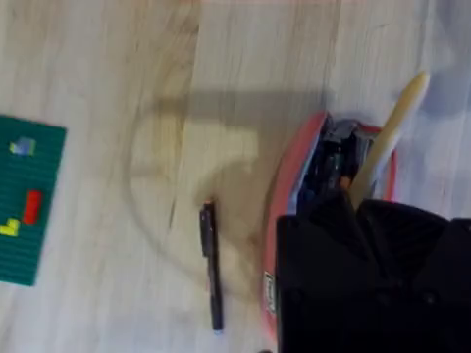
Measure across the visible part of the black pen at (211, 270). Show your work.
Real size ≈ 13.1 cm
Edges: (205, 202), (218, 333)
Apparent size = √((218 - 205)² + (333 - 202)²) = 132 px
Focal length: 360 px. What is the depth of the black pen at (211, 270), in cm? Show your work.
Distance = focal length × real size / apparent size = 360 × 13.1 / 132 = 35.7 cm
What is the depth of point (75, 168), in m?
0.352
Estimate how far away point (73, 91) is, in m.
0.350
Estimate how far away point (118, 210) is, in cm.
35.5
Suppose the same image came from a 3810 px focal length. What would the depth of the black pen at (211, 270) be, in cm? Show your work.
Distance = focal length × real size / apparent size = 3810 × 13.1 / 132 = 378.1 cm
